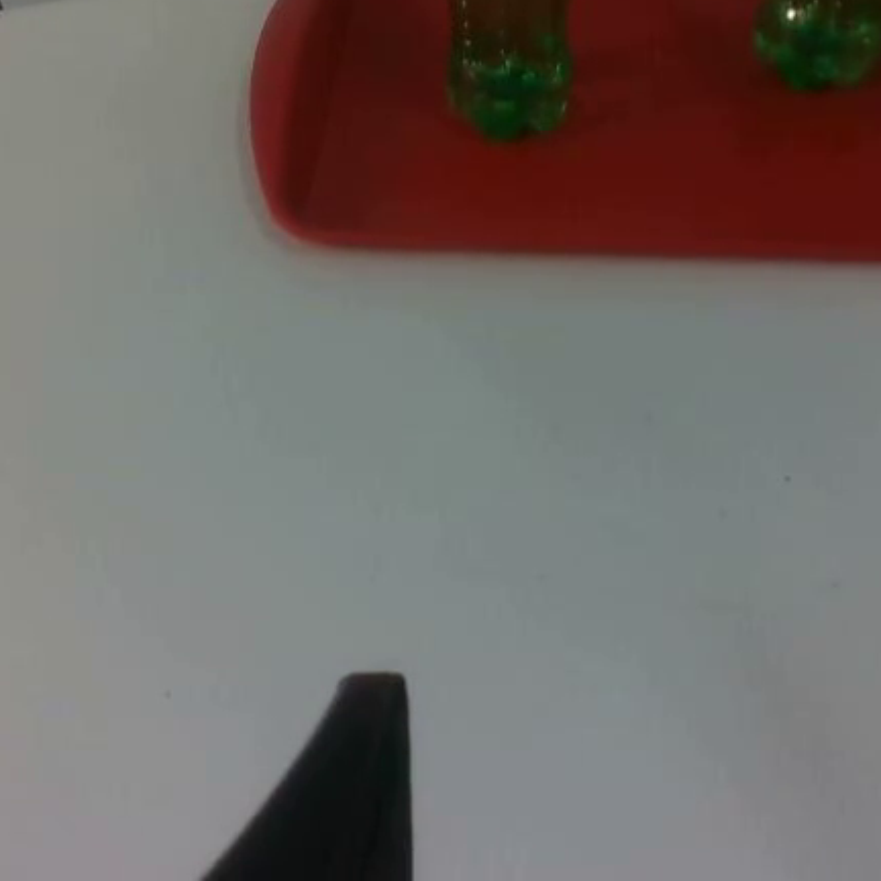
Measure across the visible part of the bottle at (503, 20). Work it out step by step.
Actual size ≈ 5.2 cm
Edges: (453, 20), (565, 20)
Size in pixels = 565 − 453 = 112 px
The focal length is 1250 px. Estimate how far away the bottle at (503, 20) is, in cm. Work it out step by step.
Distance from the camera = focal length × actual size / size in pixels = 1250 × 5.2 / 112 = 58.0 cm
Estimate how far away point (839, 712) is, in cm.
42.7
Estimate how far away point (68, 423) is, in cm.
51.9
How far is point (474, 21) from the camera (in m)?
0.578
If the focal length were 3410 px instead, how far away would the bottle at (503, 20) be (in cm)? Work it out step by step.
Distance from the camera = focal length × actual size / size in pixels = 3410 × 5.2 / 112 = 158.3 cm
